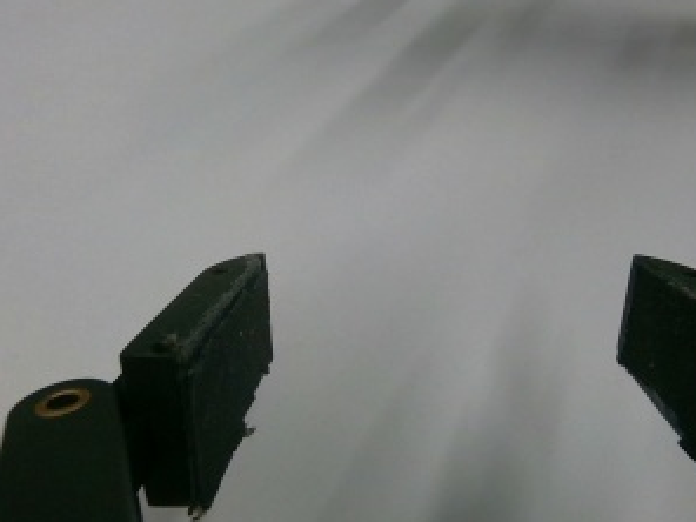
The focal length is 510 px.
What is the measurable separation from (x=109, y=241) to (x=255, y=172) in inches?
2.35

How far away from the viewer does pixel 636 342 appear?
0.273 feet

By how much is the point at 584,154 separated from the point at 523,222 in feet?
0.178

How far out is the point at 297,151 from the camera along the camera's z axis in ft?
0.728

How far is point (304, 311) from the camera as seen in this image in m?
0.168

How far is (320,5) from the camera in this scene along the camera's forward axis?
0.314 metres

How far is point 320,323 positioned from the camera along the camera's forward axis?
0.540 ft

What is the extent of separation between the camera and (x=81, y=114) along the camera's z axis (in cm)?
24.7

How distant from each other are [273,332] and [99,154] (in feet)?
0.404

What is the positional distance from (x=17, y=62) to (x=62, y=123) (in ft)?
0.227

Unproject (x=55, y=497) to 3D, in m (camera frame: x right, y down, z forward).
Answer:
(-0.028, 0.023, 0.053)

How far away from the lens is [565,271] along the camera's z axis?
0.172 m

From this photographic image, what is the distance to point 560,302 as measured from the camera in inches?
6.46

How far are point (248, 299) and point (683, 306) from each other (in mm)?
70

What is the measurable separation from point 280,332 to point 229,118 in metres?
0.121

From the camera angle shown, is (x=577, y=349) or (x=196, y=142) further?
(x=196, y=142)

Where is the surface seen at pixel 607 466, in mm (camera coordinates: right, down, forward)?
(69, 55, 129)

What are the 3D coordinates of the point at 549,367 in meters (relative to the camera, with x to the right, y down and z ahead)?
(0.061, 0.032, 0.149)

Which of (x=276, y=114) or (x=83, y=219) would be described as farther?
(x=276, y=114)

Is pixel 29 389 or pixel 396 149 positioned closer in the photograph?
pixel 29 389

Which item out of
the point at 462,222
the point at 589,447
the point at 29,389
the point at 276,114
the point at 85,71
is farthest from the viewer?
the point at 85,71

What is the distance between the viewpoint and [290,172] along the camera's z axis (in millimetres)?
213

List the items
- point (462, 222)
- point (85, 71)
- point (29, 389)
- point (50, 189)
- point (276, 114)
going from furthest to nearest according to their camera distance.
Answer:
1. point (85, 71)
2. point (276, 114)
3. point (50, 189)
4. point (462, 222)
5. point (29, 389)
